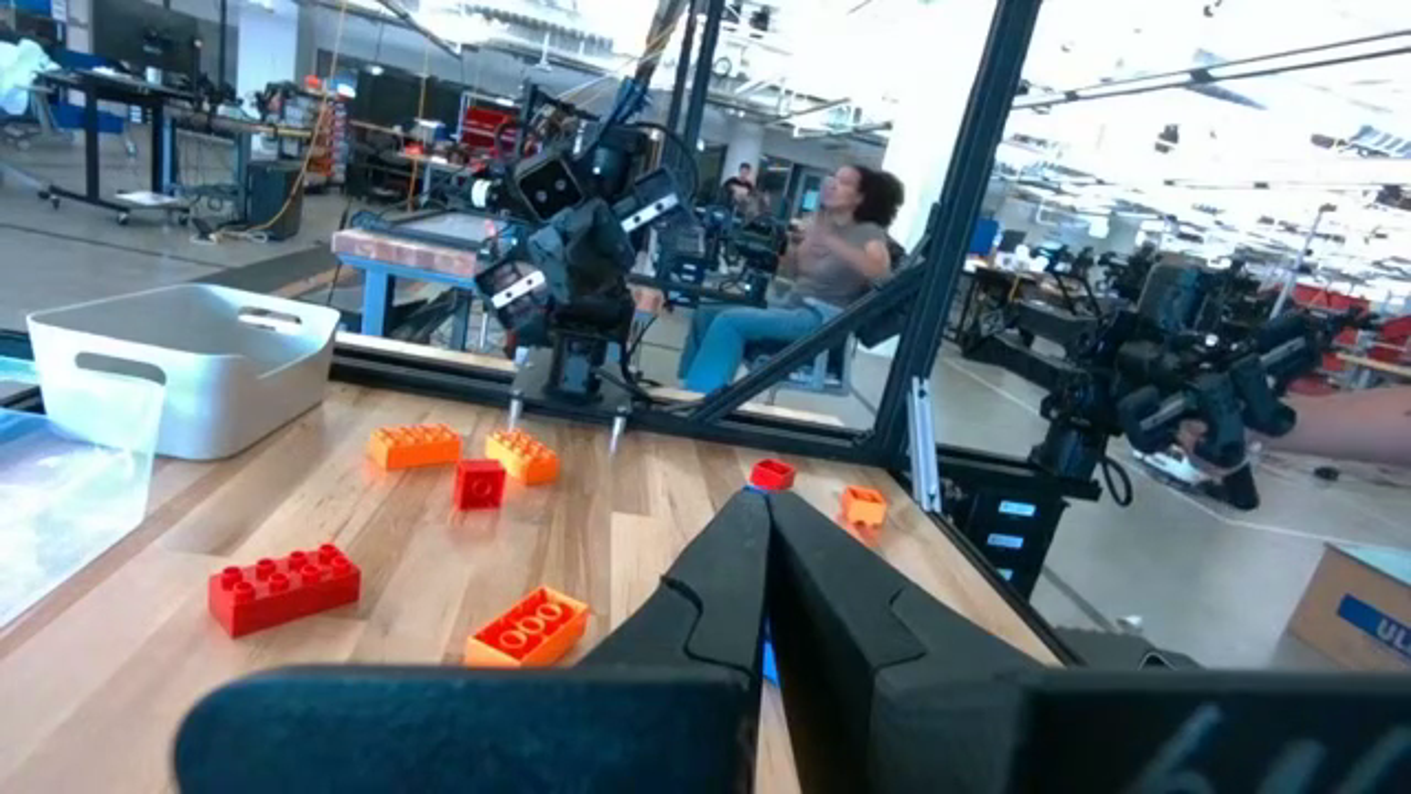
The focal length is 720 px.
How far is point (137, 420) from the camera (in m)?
0.488
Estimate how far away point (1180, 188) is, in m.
4.365
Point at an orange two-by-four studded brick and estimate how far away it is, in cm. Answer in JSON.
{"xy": [424, 444], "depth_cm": 57.7}
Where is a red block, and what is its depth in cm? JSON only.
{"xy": [267, 594], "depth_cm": 36.1}
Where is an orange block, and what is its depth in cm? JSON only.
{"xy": [532, 636], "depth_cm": 37.3}
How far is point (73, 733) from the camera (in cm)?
28.5
